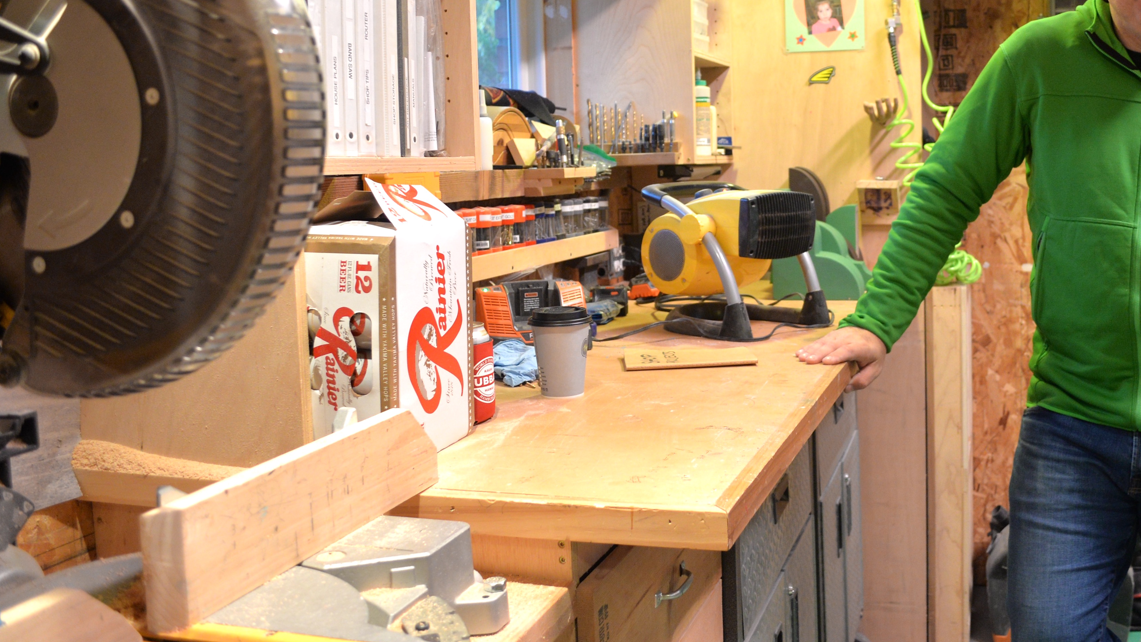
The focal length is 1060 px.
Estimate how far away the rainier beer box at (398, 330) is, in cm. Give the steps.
Edge pixels: (423, 185), (434, 444)
True span ~ 32.5 cm
Span in the image = sqrt((434 - 423)**2 + (444 - 185)**2) = 259 px
Depth = focal length * true span / span in the image = 1060 * 32.5 / 259 = 133.0 cm
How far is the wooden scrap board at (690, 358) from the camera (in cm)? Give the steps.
Edge pixels: (623, 358), (753, 354)
True span ~ 25.6 cm
Span in the image = sqrt((753 - 623)**2 + (358 - 354)**2) = 130 px
Depth = focal length * true span / span in the image = 1060 * 25.6 / 130 = 208.7 cm
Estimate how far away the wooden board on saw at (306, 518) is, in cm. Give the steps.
Edge pixels: (142, 577), (435, 449)
True span ~ 27.8 cm
Span in the image = sqrt((435 - 142)**2 + (577 - 449)**2) = 320 px
Depth = focal length * true span / span in the image = 1060 * 27.8 / 320 = 92.1 cm
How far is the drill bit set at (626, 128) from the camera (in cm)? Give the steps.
Edge pixels: (585, 128), (677, 130)
True span ~ 25.4 cm
Span in the image = sqrt((677 - 585)**2 + (130 - 128)**2) = 92 px
Depth = focal length * true span / span in the image = 1060 * 25.4 / 92 = 292.7 cm
